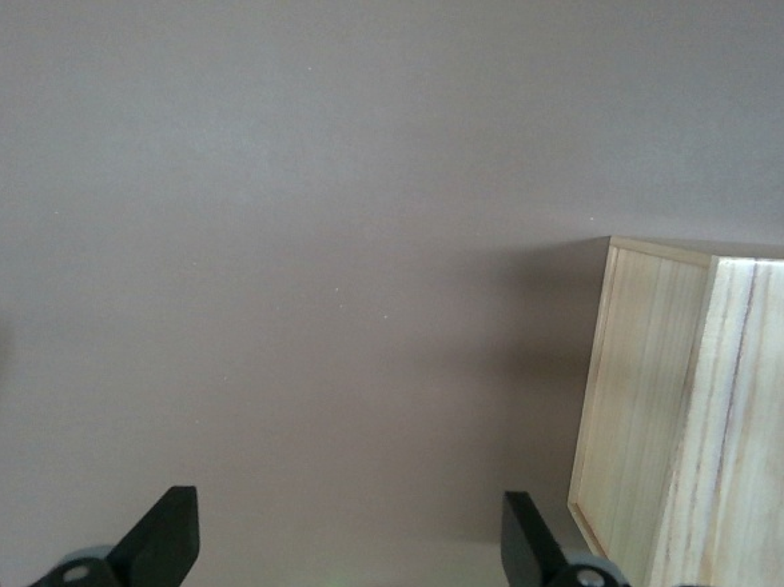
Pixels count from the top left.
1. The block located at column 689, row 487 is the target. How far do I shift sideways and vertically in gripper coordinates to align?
0.262 meters right and 0.093 meters down
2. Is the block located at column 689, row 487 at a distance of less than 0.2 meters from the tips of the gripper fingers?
no
